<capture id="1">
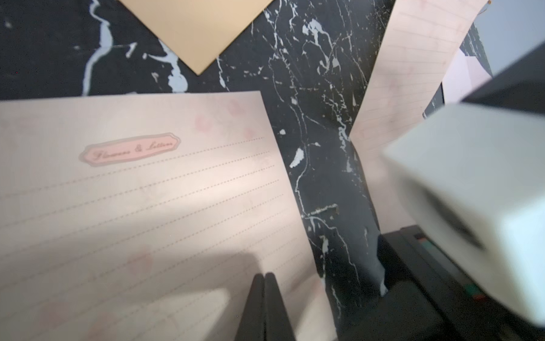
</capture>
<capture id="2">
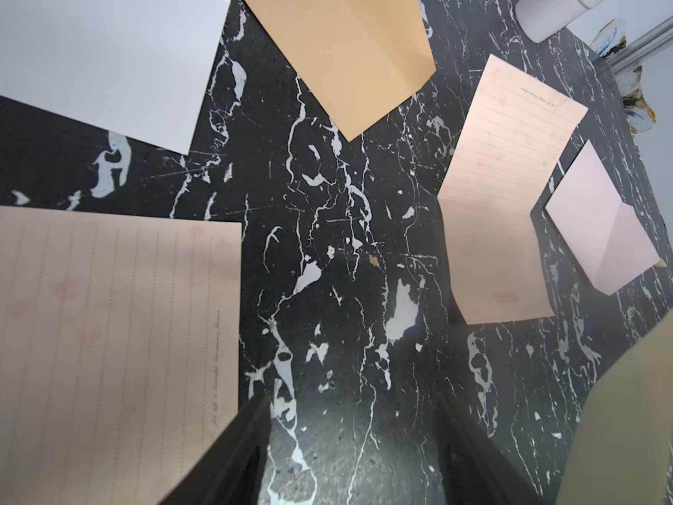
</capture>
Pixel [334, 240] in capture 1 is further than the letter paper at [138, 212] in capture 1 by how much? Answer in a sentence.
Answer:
The gap is 0.052 m.
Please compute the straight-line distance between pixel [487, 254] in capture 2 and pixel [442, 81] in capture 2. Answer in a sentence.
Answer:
I get 0.172 m.
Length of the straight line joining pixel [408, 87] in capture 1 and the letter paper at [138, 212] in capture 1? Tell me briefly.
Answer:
Around 0.206 m, point to point.
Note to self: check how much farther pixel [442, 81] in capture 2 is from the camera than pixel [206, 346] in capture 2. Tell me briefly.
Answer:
0.136 m farther.
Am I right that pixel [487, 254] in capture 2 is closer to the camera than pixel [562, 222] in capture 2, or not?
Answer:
Yep
